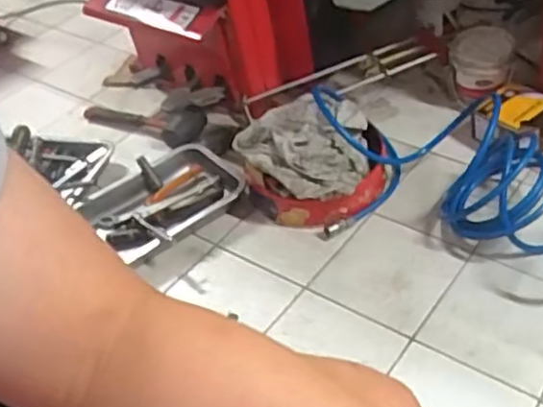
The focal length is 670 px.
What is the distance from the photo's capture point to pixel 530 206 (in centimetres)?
97.1

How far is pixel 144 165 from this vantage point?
4.218 feet

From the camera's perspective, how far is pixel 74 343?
284 mm

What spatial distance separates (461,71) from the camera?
1240 mm

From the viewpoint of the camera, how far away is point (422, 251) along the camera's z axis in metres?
1.07

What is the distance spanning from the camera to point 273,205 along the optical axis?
3.822ft

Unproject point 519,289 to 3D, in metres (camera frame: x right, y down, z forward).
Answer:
(0.380, 0.131, 0.975)

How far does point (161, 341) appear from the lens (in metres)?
0.29

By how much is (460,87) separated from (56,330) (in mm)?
1113

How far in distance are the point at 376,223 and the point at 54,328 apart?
0.89 meters

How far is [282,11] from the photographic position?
1.25m

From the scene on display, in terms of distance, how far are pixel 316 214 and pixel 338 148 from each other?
0.12m

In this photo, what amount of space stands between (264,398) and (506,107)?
103.0 centimetres

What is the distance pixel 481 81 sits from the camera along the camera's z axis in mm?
1223

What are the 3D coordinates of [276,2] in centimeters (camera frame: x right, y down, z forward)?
(1.5, -37.4, 124.1)

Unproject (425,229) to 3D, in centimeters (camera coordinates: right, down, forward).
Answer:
(26.0, 4.4, 108.7)
